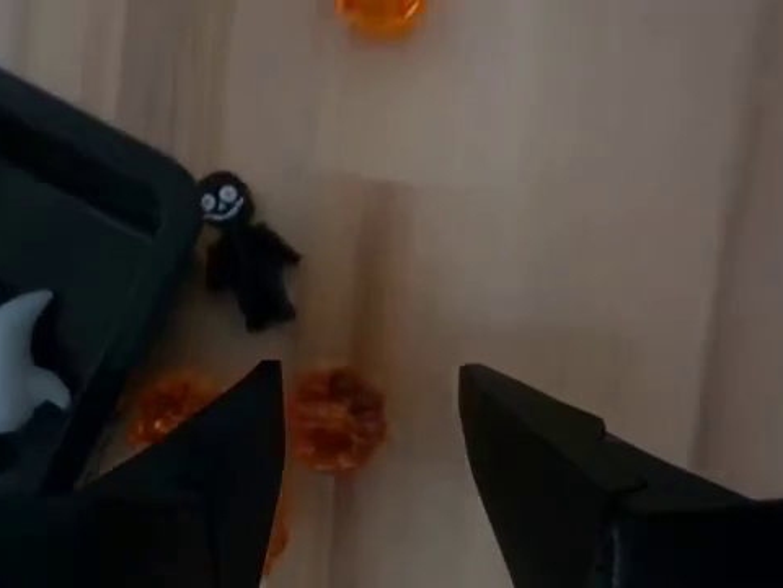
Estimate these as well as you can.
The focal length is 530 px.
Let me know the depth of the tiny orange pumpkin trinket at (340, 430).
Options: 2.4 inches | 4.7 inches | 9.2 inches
4.7 inches

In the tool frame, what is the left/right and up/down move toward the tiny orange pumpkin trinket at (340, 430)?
left: 0.4 inches, down: 0.5 inches

